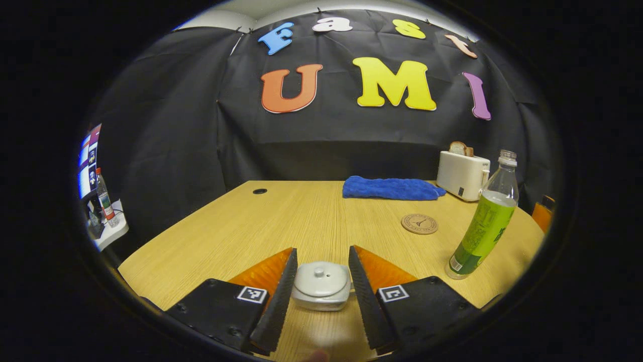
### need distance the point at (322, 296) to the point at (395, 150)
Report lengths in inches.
About 23.8 in.

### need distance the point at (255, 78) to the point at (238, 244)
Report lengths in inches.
About 33.1 in.

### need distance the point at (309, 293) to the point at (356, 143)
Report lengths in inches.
About 22.8 in.

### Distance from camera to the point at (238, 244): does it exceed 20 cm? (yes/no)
Yes.

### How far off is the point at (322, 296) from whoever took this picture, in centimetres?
About 10.3 cm.

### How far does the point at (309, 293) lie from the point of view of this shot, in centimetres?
About 10.4 cm.

